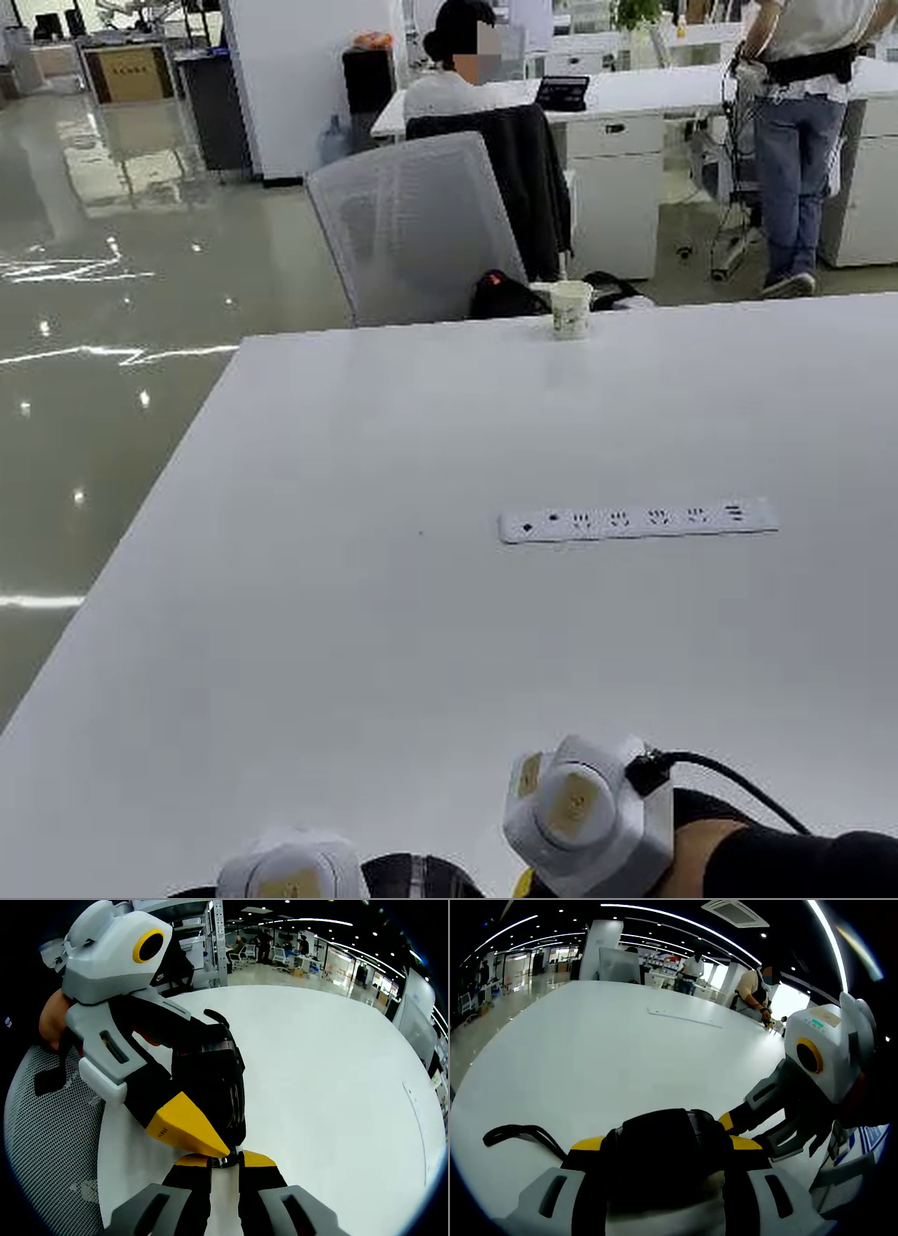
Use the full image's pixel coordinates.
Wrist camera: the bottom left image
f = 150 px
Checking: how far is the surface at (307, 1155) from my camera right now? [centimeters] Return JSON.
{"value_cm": 11.7}

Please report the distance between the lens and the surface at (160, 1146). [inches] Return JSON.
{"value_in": 5.1}

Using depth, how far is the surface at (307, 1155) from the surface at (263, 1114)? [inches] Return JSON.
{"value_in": 2.5}

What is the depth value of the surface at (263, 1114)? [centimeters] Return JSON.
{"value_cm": 14.8}

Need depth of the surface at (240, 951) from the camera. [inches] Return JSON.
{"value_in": 116.4}

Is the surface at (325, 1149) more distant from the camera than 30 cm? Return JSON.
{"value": false}

